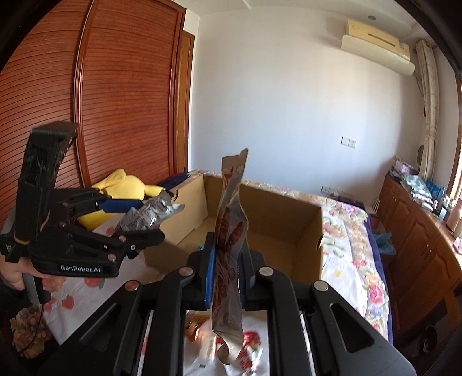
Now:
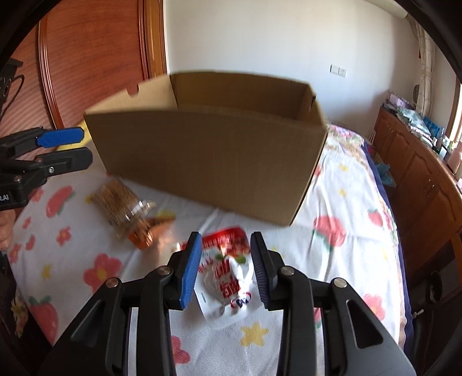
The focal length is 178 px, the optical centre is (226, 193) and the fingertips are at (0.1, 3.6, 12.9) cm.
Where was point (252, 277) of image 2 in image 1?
[260, 357]
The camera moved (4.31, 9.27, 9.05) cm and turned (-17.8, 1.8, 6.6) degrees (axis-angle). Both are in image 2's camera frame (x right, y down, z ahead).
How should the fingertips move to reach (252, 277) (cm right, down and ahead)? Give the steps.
Same point in image 1: (260, 357)
Lens distortion: too large to triangulate
Estimated depth ≈ 14.7 cm
Right of the camera ≈ 2.4 cm
Down from the camera ≈ 7.5 cm
Offset = (right, down, depth) − fingertips = (2.4, 7.5, 14.7) − (0.1, 3.6, 12.9) = (2.3, 3.9, 1.8) cm
If I closed now, would that point be between the fingertips? no
